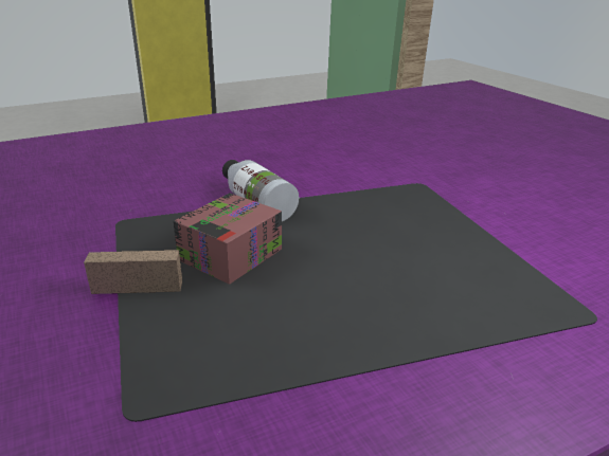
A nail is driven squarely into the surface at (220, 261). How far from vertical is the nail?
90 degrees

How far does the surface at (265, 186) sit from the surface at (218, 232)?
5 inches

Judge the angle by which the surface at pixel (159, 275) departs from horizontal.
90 degrees

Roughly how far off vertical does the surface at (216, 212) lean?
90 degrees

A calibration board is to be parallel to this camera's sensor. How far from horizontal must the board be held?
61 degrees

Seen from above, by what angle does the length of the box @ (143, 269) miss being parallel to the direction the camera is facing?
84 degrees

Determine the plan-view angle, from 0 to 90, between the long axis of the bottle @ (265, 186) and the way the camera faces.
36 degrees

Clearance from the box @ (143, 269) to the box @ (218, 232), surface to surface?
1 inch

